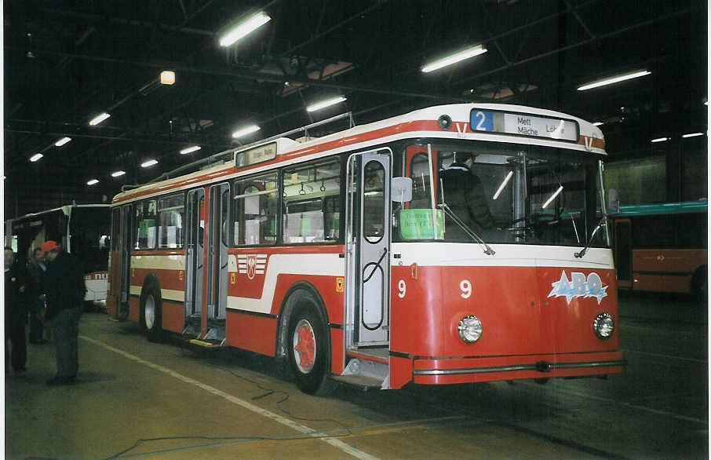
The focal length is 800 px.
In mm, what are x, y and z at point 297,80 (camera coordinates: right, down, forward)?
(-1504, -3898, 20969)

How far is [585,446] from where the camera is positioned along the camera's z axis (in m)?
6.92

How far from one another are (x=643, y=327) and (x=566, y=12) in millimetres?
7010

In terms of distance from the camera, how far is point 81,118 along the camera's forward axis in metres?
28.5

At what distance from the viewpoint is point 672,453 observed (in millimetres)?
6695

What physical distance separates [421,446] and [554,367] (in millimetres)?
1704

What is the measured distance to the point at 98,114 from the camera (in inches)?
1006

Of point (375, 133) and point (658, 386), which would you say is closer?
point (375, 133)

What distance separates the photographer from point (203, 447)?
676 centimetres

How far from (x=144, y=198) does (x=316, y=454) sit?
417 inches

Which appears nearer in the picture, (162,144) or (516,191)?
(516,191)

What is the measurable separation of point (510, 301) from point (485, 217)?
2.81 feet

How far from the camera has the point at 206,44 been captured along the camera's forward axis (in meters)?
18.7

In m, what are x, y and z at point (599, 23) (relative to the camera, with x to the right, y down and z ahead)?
(5.77, -4.87, 19.03)

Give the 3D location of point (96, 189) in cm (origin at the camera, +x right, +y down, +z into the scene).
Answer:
(-1655, -258, 5131)

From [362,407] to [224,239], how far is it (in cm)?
464

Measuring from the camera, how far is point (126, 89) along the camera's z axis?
80.0 ft

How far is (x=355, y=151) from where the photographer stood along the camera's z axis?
873cm

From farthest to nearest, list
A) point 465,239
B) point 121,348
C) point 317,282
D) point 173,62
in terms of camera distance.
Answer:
point 173,62 > point 121,348 > point 317,282 > point 465,239

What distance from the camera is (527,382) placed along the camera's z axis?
10477 millimetres

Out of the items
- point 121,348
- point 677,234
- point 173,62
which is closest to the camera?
point 121,348

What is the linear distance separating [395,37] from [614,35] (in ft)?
16.7
